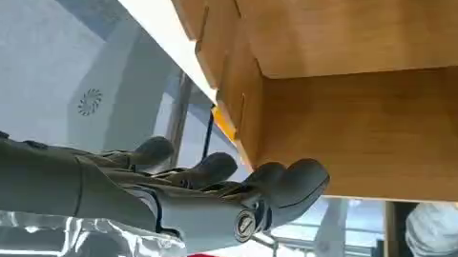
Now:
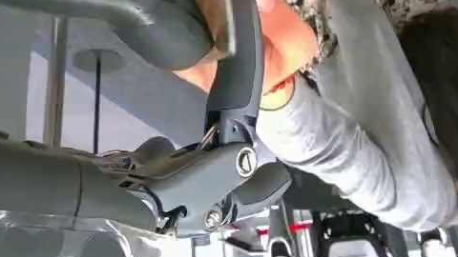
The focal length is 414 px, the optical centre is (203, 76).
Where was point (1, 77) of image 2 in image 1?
[130, 134]
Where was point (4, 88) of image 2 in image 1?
[130, 145]
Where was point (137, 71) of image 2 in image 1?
hidden
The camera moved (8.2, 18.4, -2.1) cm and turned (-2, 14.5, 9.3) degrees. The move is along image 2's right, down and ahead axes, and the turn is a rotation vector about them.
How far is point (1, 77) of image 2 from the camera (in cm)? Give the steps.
Same point in image 1: (130, 134)
Lens distortion: small
Without the rotation = (130, 134) rotated by (2, -14.5, -9.3) degrees = (26, 144)
Disparity in y = 144 - 77 = 67 px
Pixels from centre = 144 - 76 = 68 px
Depth = (focal length * move down - pixels from centre * move ahead) / disparity = (414 * 18.4 - 68 * (-2.1)) / 67 = (7617.6 - (-142.8)) / 67 = 7760.4 / 67 = 115.8 cm
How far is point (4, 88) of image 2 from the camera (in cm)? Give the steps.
Same point in image 1: (130, 145)
Lens distortion: small
Without the rotation = (130, 145) rotated by (2, -14.5, -9.3) degrees = (28, 156)
Disparity in y = 156 - 88 = 68 px
Pixels from centre = 156 - 76 = 80 px
Depth = (focal length * move down - pixels from centre * move ahead) / disparity = (414 * 18.4 - 80 * (-2.1)) / 68 = (7617.6 - (-168)) / 68 = 7785.6 / 68 = 114.5 cm
